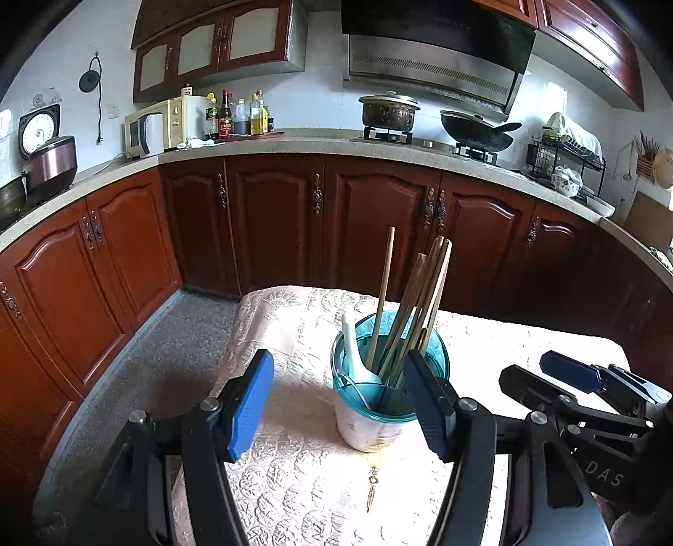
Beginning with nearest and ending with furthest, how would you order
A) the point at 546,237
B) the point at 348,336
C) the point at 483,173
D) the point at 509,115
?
the point at 348,336
the point at 483,173
the point at 546,237
the point at 509,115

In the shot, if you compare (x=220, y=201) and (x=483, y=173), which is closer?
(x=483, y=173)

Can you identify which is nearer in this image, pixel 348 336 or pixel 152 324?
pixel 348 336

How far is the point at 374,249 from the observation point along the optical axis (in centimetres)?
98.2

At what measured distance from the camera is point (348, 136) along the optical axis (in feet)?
3.772

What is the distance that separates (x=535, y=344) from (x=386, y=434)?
0.357m

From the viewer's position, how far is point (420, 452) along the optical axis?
271mm

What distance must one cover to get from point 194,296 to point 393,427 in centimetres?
141.1

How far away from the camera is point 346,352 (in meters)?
0.263

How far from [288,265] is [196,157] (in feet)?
2.070

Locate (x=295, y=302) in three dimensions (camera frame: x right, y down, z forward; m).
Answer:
(-0.069, 0.023, 0.435)

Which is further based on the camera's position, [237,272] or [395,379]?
[237,272]

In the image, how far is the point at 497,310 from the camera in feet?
3.303

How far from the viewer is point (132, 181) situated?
770mm

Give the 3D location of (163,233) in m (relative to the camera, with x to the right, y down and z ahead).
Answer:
(-0.857, -0.276, 1.058)

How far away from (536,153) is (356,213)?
1.166 meters

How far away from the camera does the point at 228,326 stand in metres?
1.166

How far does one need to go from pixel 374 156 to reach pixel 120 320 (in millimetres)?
1236

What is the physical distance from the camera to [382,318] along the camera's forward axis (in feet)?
0.943

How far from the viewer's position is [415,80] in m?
0.942

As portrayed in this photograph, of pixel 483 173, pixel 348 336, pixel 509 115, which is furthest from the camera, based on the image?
pixel 509 115

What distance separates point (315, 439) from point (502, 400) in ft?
0.983

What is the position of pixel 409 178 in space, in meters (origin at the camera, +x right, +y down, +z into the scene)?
(0.252, -0.377, 0.800)
